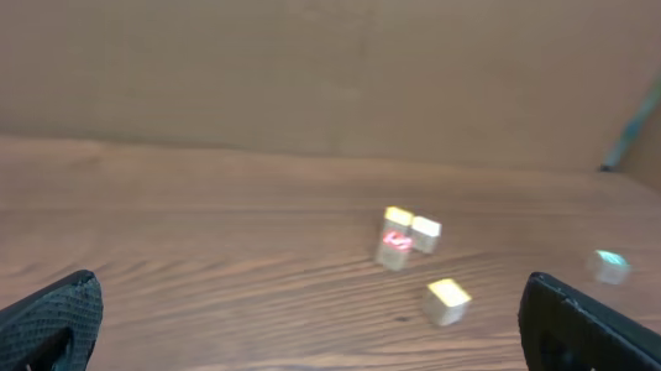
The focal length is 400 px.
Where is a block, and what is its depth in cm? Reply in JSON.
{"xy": [447, 299], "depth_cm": 39.1}
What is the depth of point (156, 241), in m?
0.422
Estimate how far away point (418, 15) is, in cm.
62.9
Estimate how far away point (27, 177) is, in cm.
47.2
